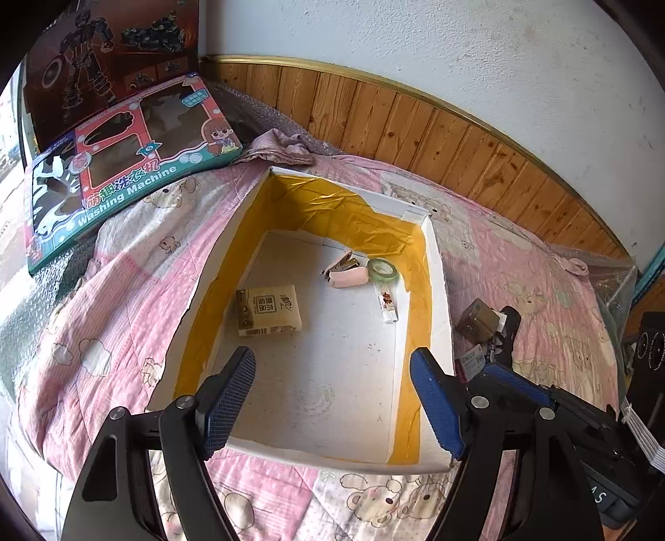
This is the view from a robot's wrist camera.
Between the spot at pixel [362, 154] and the spot at pixel [531, 380], the one that comes first in depth is the spot at pixel [531, 380].
The spot at pixel [379, 354] sits thirteen inches from the camera.
Of the spot at pixel [177, 227] and the spot at pixel [534, 188], the more distant from the viewpoint is the spot at pixel [534, 188].
